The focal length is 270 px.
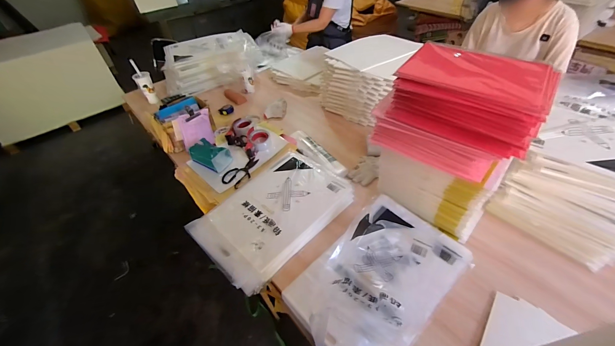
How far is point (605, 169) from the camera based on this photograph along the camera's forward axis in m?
0.696

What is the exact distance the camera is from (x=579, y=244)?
751 mm

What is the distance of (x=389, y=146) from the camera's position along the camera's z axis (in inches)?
31.47

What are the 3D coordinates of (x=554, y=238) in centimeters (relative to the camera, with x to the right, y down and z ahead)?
(71.1, 18.8, 77.8)

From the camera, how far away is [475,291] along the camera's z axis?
0.735 metres

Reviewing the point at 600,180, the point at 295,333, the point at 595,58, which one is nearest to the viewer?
the point at 600,180

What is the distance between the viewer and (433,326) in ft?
2.180

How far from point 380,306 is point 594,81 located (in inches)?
43.66

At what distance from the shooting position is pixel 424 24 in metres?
2.418

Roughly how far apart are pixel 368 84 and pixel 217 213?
810mm

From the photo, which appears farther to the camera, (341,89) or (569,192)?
(341,89)

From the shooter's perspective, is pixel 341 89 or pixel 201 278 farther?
pixel 201 278

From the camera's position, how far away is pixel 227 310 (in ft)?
4.446

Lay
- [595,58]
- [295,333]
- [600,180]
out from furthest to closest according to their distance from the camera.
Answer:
[595,58]
[295,333]
[600,180]

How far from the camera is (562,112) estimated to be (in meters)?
0.861

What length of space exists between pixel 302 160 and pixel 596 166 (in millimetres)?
840

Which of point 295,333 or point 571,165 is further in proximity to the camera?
point 295,333

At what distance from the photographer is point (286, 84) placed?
149.7 centimetres

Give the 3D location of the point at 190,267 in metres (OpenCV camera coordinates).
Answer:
(-0.695, 0.557, 1.604)

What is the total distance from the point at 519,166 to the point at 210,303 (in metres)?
1.616

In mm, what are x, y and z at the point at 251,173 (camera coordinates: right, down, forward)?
(-219, 1, 1055)

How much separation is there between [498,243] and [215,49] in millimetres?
1570

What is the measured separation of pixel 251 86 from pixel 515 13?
1.245m
